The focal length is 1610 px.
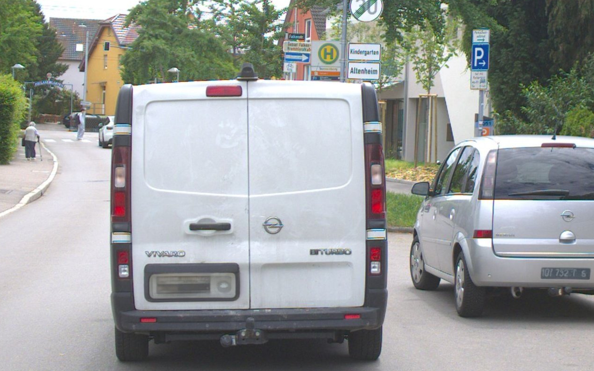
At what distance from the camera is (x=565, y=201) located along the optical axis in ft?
44.9

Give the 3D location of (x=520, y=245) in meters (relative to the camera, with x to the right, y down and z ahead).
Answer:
(1.89, 0.50, 13.66)

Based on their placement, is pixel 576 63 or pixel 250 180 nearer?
pixel 250 180

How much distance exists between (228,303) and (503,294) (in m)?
4.68

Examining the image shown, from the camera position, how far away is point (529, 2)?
35056 mm

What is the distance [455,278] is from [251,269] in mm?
5408

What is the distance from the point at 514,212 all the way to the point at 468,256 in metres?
0.83

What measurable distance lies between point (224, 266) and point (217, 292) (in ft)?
0.56

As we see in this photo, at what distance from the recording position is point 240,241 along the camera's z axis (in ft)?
33.2

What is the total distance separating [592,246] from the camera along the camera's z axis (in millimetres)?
13670

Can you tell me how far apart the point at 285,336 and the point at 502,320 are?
4.51 meters

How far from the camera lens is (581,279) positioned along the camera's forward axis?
13.7m

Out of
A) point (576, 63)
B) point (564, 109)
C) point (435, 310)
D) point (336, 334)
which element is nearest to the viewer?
point (336, 334)

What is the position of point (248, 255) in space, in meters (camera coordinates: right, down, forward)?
(-0.30, 0.44, 10.11)

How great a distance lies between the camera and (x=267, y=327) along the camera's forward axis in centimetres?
1004

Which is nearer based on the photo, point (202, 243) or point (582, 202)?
point (202, 243)

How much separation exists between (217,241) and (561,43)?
24.9 metres

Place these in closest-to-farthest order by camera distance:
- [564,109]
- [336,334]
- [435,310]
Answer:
[336,334] → [435,310] → [564,109]

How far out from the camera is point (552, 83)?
102 ft

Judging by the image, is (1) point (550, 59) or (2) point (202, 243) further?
(1) point (550, 59)

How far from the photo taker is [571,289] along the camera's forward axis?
13589 mm

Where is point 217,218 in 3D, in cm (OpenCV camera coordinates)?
(-50, 21, 1011)

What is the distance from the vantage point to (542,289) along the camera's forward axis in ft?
44.9
